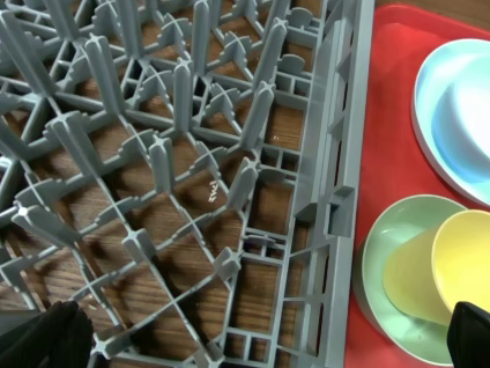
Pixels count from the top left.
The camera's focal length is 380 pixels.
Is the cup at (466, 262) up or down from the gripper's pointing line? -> down
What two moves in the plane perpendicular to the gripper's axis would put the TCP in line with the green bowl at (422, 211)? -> 12.1 cm right, then 7.5 cm down
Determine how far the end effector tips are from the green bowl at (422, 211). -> approximately 23.7 cm
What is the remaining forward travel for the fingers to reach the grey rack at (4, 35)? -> approximately 16.4 cm
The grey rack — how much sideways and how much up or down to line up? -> 15.6 cm left, then 5.7 cm up
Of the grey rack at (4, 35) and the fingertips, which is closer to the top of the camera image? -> the grey rack at (4, 35)
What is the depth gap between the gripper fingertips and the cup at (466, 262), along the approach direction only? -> approximately 15.0 cm
